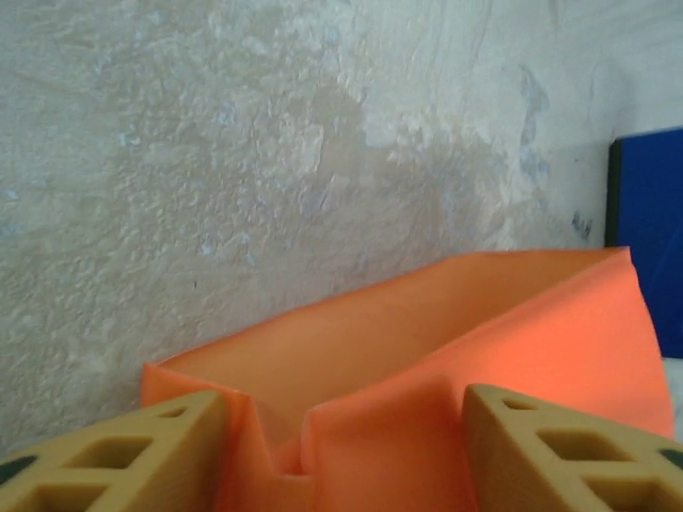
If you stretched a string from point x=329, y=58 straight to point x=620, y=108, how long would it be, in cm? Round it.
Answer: approximately 28 cm
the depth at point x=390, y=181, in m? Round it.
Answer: approximately 0.15 m
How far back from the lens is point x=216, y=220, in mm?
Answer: approximately 111 mm
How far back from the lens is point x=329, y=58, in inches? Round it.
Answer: approximately 5 in
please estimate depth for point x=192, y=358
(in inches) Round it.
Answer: approximately 4 in
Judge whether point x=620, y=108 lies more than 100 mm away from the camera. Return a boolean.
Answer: true
